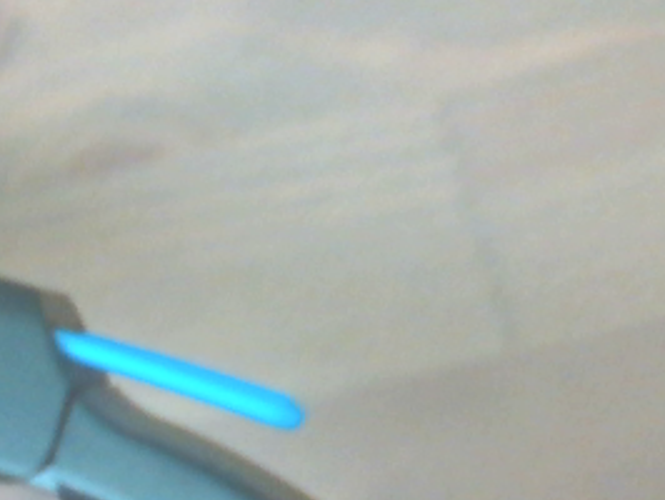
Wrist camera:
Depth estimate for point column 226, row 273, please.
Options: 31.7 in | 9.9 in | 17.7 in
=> 9.9 in
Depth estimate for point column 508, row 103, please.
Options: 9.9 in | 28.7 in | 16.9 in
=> 9.9 in
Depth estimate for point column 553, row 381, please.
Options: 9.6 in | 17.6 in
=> 9.6 in
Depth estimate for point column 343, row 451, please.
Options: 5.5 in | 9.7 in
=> 9.7 in
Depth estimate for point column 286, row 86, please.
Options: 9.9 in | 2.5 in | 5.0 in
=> 9.9 in
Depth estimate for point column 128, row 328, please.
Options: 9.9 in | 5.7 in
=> 9.9 in
